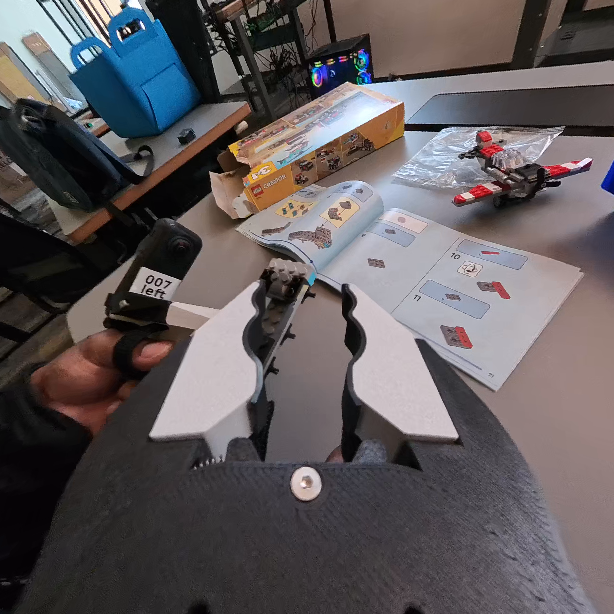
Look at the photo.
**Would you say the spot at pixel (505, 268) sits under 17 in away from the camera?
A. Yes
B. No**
A

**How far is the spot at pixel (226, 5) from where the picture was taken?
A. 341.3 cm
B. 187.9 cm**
B

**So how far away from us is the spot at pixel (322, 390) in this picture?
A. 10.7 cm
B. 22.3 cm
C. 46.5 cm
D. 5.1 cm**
B

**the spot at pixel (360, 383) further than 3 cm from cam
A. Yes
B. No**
A

